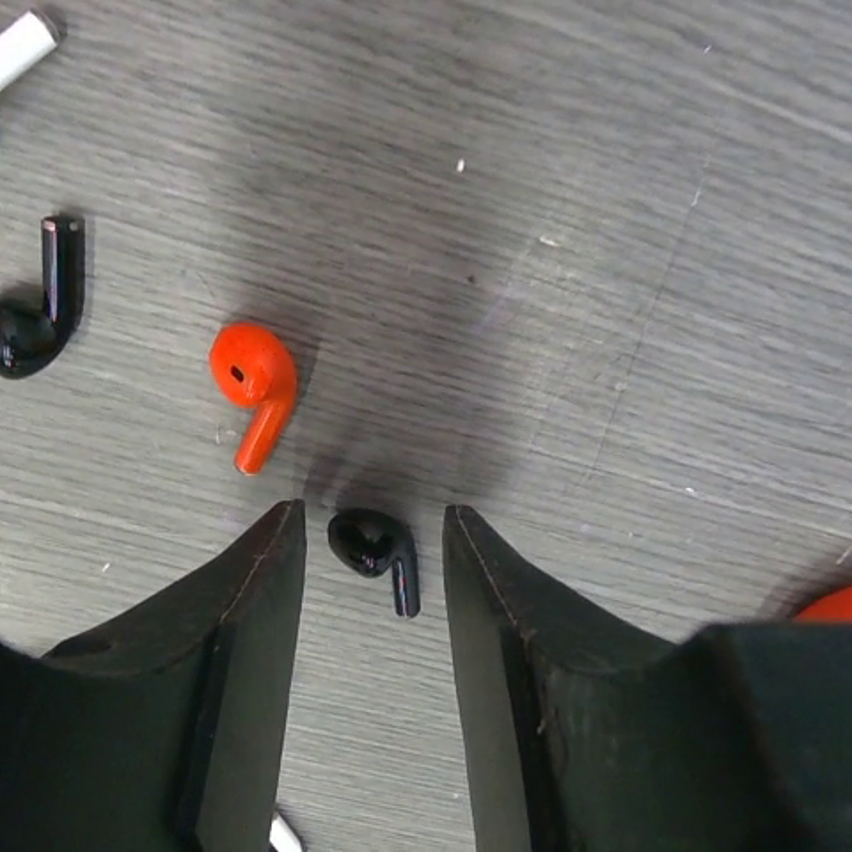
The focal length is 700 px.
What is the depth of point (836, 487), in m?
0.152
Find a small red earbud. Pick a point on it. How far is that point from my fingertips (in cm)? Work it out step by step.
Where the fingertips would meet: at (372, 517), depth ≈ 14.9 cm
Small red earbud: at (252, 362), depth ≈ 12.9 cm
Ahead = object depth - fingertip depth = 12.9 - 14.9 = -2.0 cm
Right of the fingertips ≈ -2.2 cm
Down from the fingertips ≈ -3.1 cm
Distance = √(ahead² + right² + down²) = √((-2.0)² + (-2.2)² + (-3.1)²) = 4.3 cm
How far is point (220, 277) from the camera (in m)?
0.132
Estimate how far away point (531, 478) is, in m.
0.152
